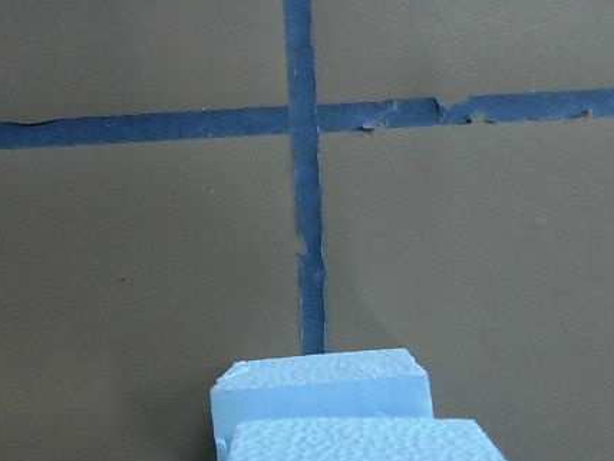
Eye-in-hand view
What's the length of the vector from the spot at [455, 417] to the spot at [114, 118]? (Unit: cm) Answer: It's about 15.9 cm.
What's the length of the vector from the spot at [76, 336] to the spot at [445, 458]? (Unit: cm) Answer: It's about 14.5 cm.
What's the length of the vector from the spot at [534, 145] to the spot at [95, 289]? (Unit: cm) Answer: It's about 16.2 cm.
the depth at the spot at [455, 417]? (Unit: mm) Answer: Around 231 mm.
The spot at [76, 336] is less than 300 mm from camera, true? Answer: yep
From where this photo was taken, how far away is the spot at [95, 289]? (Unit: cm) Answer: Depth: 23.5 cm.
